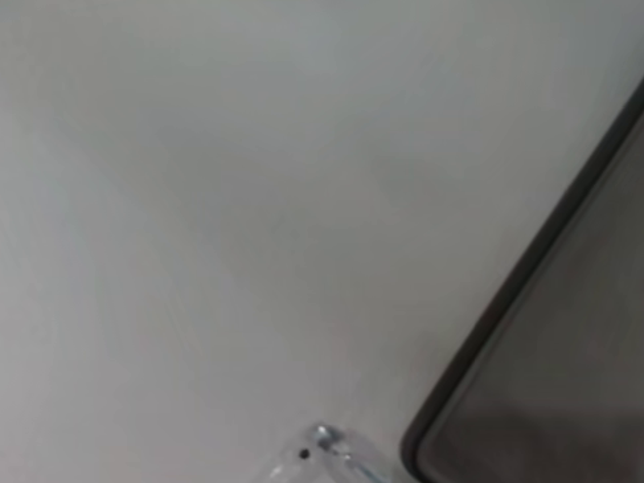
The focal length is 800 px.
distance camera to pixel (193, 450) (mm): 221
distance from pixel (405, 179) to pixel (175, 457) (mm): 105
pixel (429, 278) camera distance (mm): 240
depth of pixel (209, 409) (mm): 223
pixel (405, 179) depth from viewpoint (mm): 242
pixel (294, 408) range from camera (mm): 228
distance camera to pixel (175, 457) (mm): 220
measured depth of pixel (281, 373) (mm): 228
